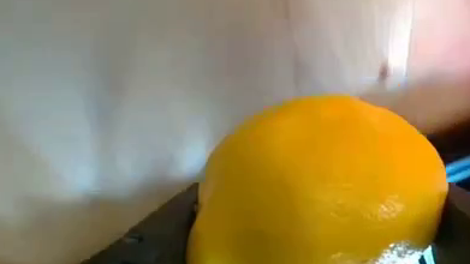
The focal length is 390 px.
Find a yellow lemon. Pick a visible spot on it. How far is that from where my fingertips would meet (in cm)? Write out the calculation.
Where the fingertips would meet: pixel (321, 207), depth ≈ 10.9 cm
Yellow lemon: pixel (323, 187), depth ≈ 7.4 cm
Ahead = object depth − fingertip depth = 7.4 − 10.9 = -3.5 cm
Right of the fingertips ≈ -0.3 cm
Down from the fingertips ≈ -1.0 cm
Straight-line distance = √(ahead² + right² + down²) = √((-3.5)² + (-0.3)² + (-1.0)²) = 3.7 cm
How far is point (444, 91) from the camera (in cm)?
17.2
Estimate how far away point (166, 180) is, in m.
0.155
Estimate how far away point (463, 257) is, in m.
0.085
